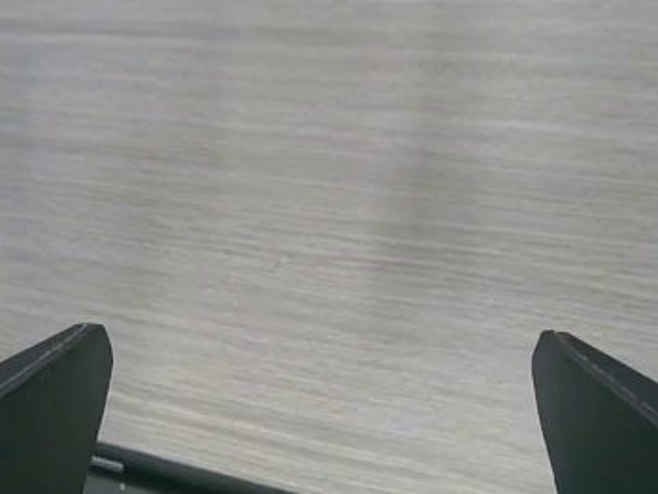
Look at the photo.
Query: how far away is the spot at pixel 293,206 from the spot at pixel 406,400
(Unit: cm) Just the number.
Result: 11.1
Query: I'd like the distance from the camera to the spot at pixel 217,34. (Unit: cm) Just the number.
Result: 37.9
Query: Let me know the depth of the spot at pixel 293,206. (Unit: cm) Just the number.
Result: 37.2
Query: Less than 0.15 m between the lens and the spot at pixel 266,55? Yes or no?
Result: no
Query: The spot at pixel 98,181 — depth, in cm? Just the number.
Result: 40.8
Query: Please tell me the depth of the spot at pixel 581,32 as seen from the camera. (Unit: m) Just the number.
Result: 0.323
